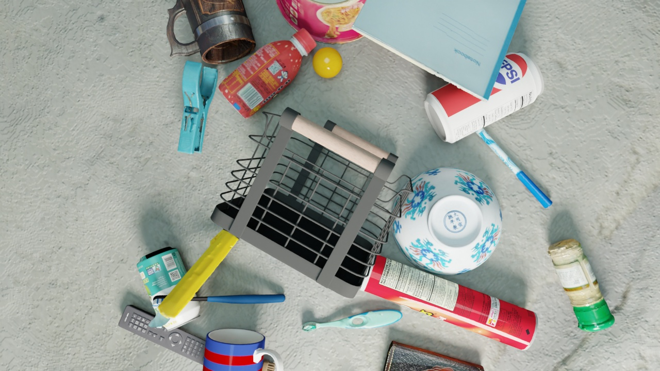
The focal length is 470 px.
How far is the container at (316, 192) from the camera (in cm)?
53.1
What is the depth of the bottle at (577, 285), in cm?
59.2
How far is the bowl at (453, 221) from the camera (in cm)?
59.3
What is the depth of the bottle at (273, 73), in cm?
62.9
